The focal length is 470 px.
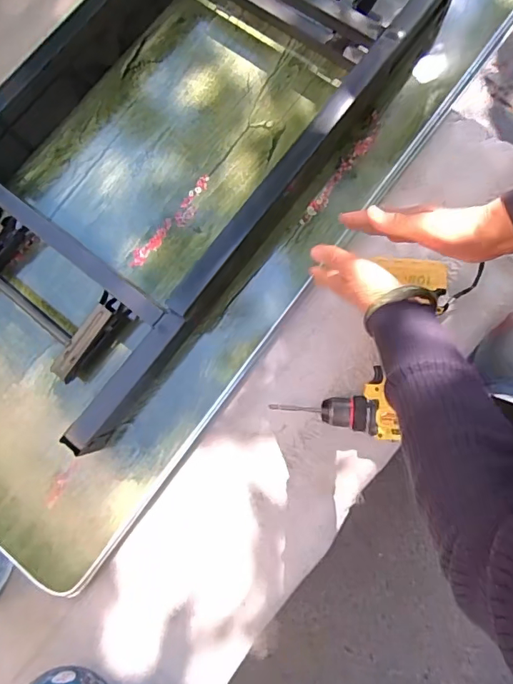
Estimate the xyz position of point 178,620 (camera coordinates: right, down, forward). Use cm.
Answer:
(-10.1, 36.0, 67.2)

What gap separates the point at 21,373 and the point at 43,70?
0.434 metres

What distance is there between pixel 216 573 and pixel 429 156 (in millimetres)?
678

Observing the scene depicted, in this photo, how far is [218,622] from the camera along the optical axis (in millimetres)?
665

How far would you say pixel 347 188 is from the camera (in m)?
0.681

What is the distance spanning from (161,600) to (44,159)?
0.657 m

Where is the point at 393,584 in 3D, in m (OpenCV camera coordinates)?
(0.337, 0.582, 1.223)

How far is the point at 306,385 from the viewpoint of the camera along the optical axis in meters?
0.699

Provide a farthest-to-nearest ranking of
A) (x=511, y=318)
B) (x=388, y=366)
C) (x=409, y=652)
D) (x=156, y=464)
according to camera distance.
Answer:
(x=409, y=652) > (x=511, y=318) > (x=156, y=464) > (x=388, y=366)

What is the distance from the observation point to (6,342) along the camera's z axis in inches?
26.99

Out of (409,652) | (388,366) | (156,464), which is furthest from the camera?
(409,652)

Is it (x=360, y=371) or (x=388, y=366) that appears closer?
(x=388, y=366)

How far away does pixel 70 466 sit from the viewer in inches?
26.19

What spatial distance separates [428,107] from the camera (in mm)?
689

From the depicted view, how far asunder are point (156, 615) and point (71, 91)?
0.766 meters

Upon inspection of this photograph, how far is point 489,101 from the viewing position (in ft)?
4.425

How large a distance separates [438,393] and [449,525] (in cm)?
9.4

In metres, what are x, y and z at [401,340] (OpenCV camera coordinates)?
(0.120, -0.004, 0.389)

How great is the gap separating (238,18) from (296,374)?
23.10 inches

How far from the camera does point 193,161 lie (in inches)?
27.48

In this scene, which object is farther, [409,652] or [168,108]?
[409,652]

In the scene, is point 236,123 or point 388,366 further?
point 236,123

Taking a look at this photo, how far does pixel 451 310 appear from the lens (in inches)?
26.71
